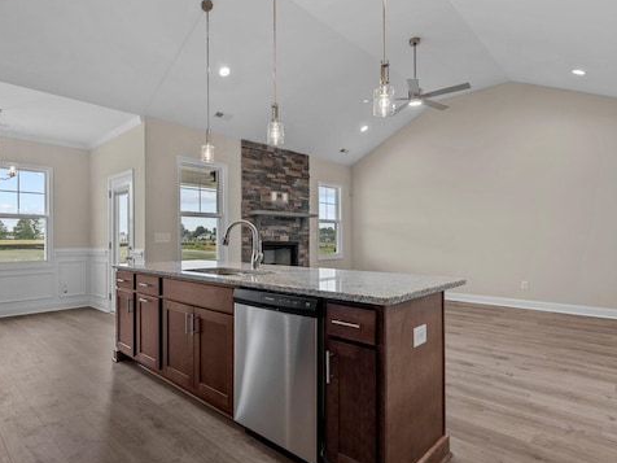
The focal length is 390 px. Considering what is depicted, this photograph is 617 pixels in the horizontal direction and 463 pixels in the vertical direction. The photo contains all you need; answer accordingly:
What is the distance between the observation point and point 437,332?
6.86ft

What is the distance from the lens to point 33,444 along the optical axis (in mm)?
2168

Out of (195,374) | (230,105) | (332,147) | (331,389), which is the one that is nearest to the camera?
(331,389)

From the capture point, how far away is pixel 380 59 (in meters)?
5.36

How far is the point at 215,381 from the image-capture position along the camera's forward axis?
2.49 metres

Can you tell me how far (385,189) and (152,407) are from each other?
20.1ft

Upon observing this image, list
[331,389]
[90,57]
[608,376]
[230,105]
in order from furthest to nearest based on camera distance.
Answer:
1. [230,105]
2. [90,57]
3. [608,376]
4. [331,389]

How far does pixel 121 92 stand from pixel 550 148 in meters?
5.93

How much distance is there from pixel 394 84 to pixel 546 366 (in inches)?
172

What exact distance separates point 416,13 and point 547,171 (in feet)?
10.5

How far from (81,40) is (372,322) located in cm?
393

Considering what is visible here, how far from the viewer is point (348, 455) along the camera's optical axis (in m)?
1.81

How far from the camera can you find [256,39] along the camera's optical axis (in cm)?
435

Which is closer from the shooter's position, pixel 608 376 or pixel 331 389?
pixel 331 389

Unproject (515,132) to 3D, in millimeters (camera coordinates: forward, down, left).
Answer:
(6221, -1513, -3170)

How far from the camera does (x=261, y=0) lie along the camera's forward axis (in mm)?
3902

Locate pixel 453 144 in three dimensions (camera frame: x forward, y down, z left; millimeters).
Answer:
(6868, -1486, -2466)

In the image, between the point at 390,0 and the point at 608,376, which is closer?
the point at 608,376

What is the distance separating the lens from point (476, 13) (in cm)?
410

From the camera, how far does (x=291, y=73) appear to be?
508 centimetres

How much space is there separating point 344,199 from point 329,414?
6587 mm

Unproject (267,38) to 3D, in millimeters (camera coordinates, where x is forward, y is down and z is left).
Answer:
(4402, -2174, 468)
